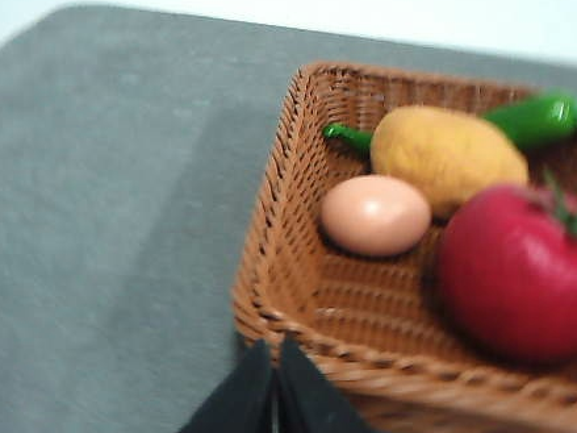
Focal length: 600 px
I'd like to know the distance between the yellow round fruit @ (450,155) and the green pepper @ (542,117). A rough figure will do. 86 mm.
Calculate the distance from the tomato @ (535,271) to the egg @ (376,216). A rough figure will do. 87 mm.
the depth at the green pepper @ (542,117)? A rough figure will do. 378 mm.
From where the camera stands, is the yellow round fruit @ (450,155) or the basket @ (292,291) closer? The basket.
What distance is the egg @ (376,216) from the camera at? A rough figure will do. 305 mm.
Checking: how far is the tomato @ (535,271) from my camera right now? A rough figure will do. 240 mm.
